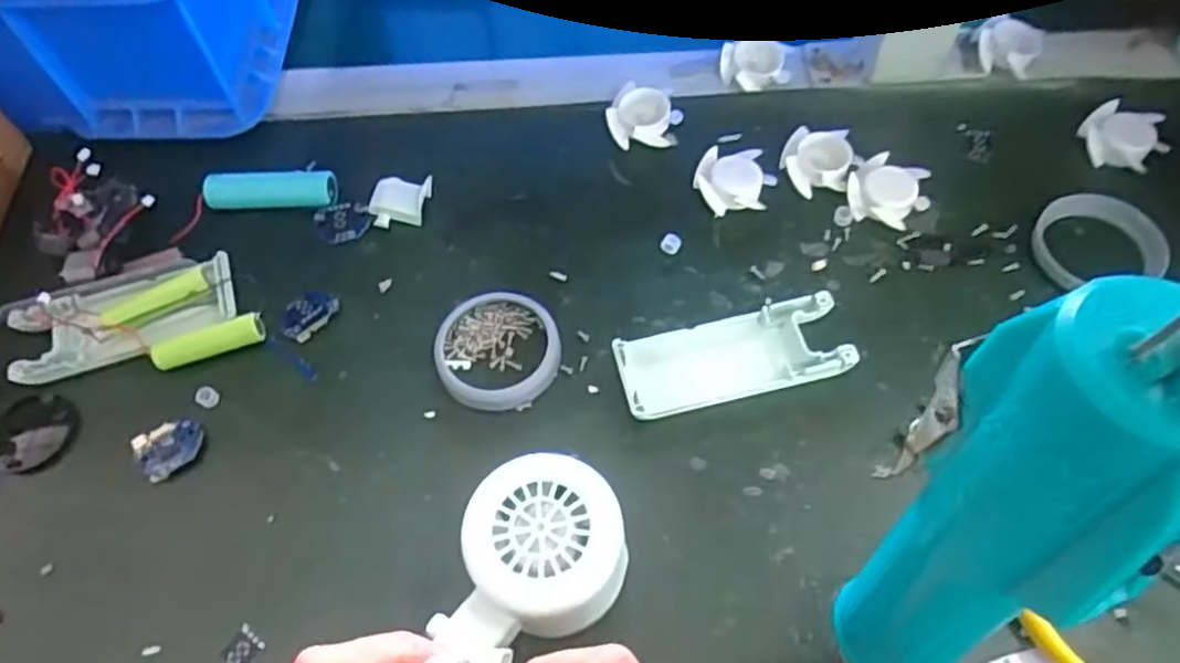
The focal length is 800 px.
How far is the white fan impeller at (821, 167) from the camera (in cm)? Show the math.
Edges: (779, 161), (854, 161)
Real size ≈ 3.9 cm
Apparent size = 854 - 779 = 75 px
Distance = focal length × real size / apparent size = 800 × 3.9 / 75 = 41.6 cm
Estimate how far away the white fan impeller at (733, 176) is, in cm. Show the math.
Edges: (692, 180), (764, 180)
Real size ≈ 3.8 cm
Apparent size = 764 - 692 = 72 px
Distance = focal length × real size / apparent size = 800 × 3.8 / 72 = 42.2 cm
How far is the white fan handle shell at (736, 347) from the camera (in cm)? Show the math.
Edges: (626, 401), (856, 346)
Real size ≈ 10.9 cm
Apparent size = √((856 - 626)² + (401 - 346)²) = 236 px
Distance = focal length × real size / apparent size = 800 × 10.9 / 236 = 36.9 cm
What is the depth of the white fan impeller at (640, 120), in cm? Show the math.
Edges: (605, 115), (671, 115)
Real size ≈ 3.7 cm
Apparent size = 671 - 605 = 66 px
Distance = focal length × real size / apparent size = 800 × 3.7 / 66 = 44.8 cm
